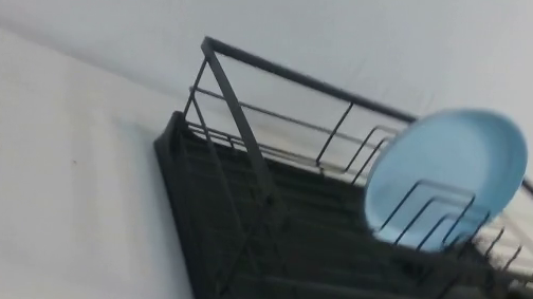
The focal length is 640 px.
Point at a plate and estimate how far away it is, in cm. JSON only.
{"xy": [446, 175], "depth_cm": 68.5}
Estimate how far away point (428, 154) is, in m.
0.665
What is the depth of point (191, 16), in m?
0.728
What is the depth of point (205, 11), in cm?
72.7
